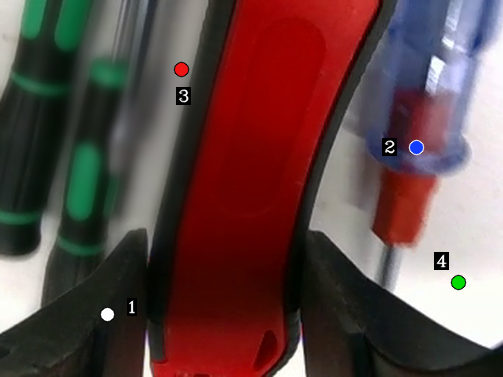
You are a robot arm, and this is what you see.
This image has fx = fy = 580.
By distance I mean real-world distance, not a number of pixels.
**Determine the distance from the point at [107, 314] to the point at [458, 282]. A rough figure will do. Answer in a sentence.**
I get 12 centimeters.

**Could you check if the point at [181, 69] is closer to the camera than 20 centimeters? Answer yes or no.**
Yes

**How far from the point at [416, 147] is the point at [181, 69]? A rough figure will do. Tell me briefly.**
Roughly 6 centimeters.

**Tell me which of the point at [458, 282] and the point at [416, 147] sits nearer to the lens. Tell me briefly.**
Looks like the point at [416, 147].

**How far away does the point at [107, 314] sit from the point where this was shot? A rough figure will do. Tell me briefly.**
9 centimeters.

